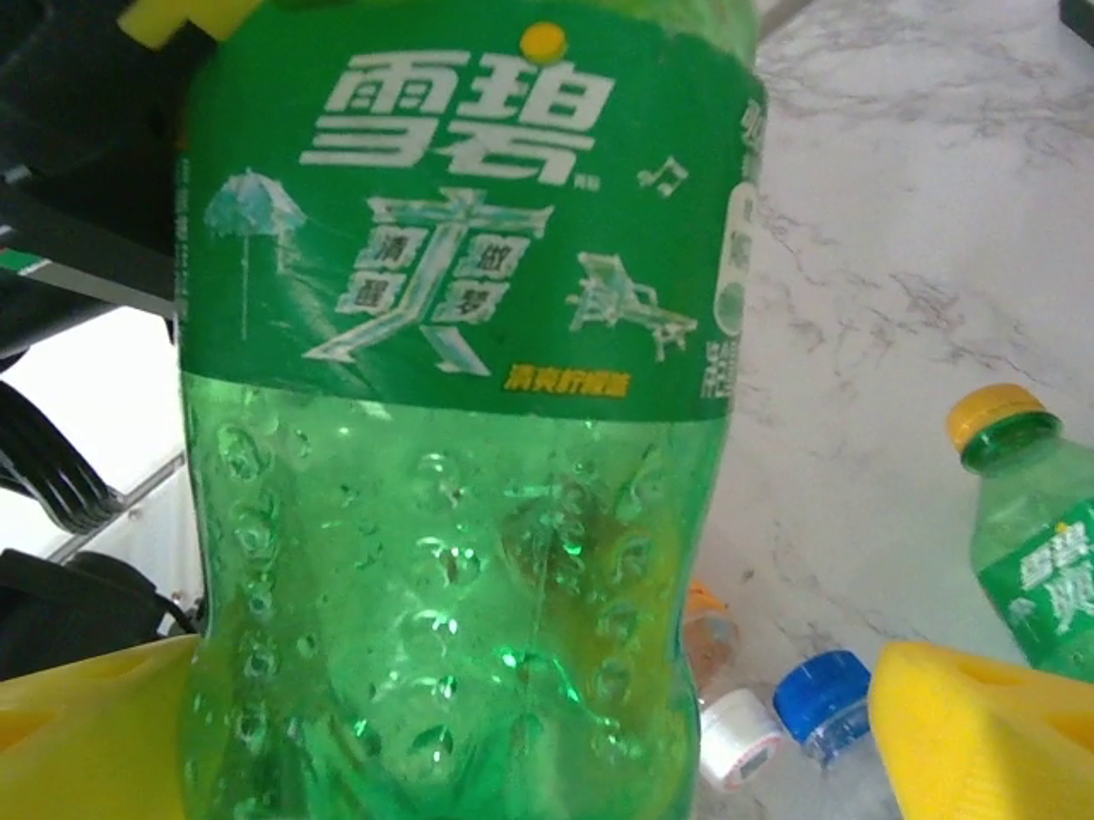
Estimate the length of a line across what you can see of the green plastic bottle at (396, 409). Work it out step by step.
Actual size ≈ 5.4 cm
Endpoints: (187, 409), (729, 409)
Size in pixels = 729 − 187 = 542 px
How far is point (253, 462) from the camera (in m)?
0.062
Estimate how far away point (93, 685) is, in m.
0.074
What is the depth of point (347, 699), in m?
0.062
